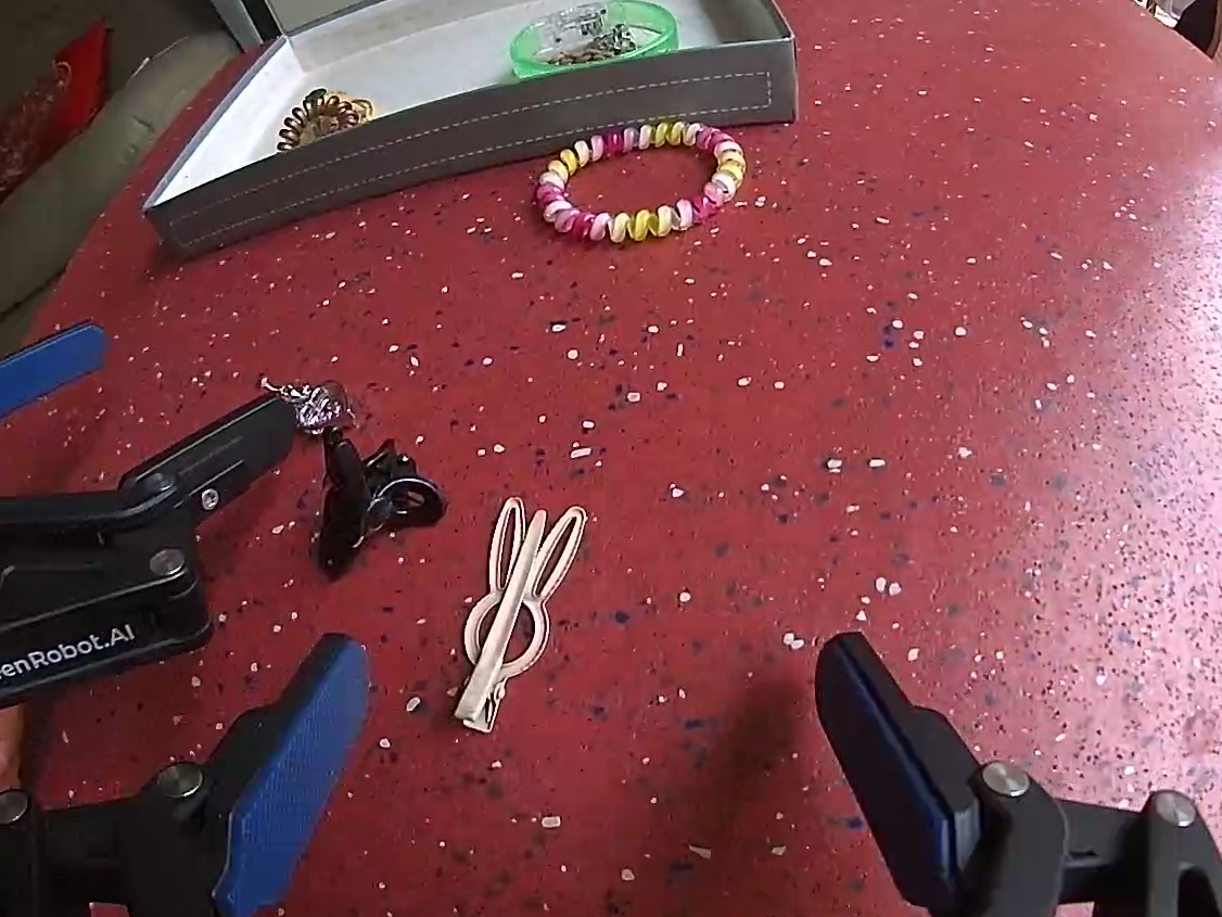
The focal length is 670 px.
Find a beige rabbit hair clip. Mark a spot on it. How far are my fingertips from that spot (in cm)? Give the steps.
Where the fingertips would meet: at (593, 651), depth ~ 12.9 cm
Beige rabbit hair clip: at (516, 612), depth ~ 14.7 cm
Ahead = object depth - fingertip depth = 14.7 - 12.9 = 1.8 cm
Right of the fingertips ~ -1.7 cm
Down from the fingertips ~ -0.4 cm
Straight-line distance = sqrt(ahead**2 + right**2 + down**2) = sqrt(1.8**2 + (-1.7)**2 + (-0.4)**2) = 2.5 cm
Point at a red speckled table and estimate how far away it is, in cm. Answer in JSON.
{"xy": [988, 433], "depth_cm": 14.5}
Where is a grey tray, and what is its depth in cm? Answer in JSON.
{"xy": [499, 135], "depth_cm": 23.1}
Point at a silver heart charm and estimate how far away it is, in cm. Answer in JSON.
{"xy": [320, 403], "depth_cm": 19.1}
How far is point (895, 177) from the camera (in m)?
0.199
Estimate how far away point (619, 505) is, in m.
0.158
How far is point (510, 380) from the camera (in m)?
0.186
